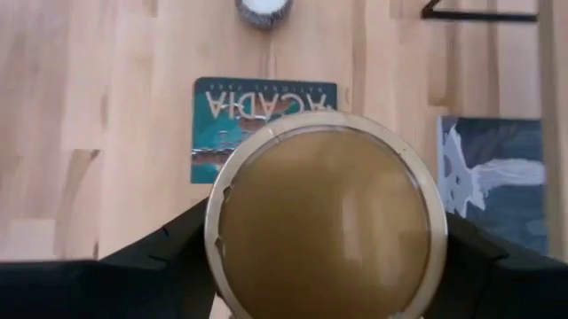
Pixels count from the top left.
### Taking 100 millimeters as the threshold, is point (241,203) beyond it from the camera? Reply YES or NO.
NO

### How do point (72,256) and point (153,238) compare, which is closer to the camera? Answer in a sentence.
Weighing point (72,256) against point (153,238) for camera distance, the nearer is point (153,238).

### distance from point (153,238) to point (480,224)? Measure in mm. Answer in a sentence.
Between point (153,238) and point (480,224), the distance is 347 millimeters.

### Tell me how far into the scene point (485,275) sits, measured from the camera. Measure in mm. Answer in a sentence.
Point (485,275) lies at roughly 63 millimeters from the camera.

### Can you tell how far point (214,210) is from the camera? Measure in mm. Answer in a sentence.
Point (214,210) lies at roughly 73 millimeters from the camera.

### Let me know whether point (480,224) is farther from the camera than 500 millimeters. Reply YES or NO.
NO

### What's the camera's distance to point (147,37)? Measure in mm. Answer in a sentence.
The scene depth at point (147,37) is 309 millimeters.

